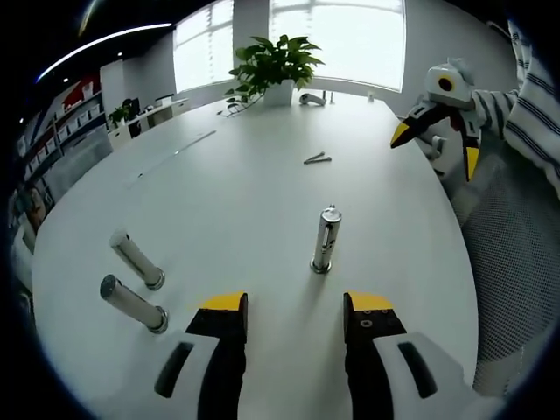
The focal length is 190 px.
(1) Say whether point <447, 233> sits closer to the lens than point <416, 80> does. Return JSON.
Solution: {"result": true}
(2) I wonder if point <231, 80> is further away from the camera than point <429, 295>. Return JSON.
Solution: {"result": true}
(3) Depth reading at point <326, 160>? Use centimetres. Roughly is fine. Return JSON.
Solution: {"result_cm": 31}
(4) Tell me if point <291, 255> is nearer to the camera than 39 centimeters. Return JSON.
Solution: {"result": true}
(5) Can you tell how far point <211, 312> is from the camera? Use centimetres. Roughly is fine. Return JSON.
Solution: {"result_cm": 8}
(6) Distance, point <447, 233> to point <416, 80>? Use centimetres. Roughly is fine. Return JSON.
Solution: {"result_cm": 247}
